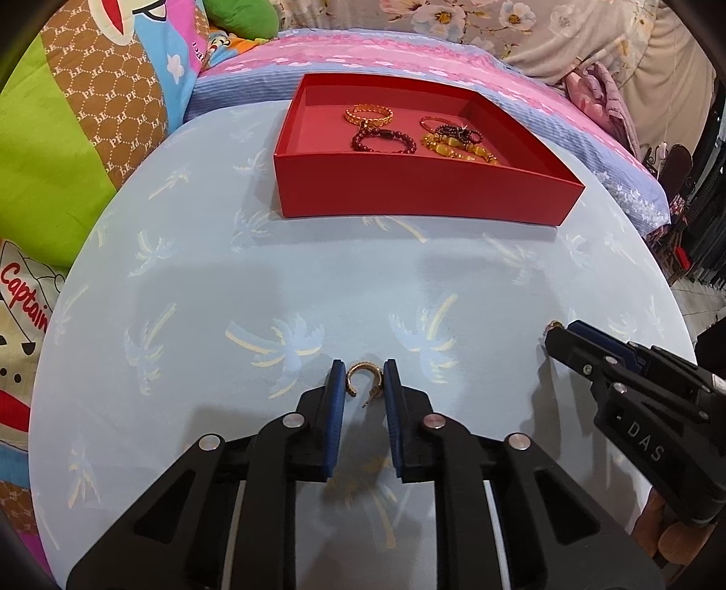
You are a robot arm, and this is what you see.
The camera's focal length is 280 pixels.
From where this photo was taken, how far away is the red tray at (409, 191) in centimetres? 16.9
From where this photo was taken, how far away is the point at (215, 375) in centimetres? 12.0
From where this photo was taken, how far away is the point at (528, 140) in centimetres? 22.3
From where this photo was taken, how far away is the point at (154, 397) in centimetres? 10.8
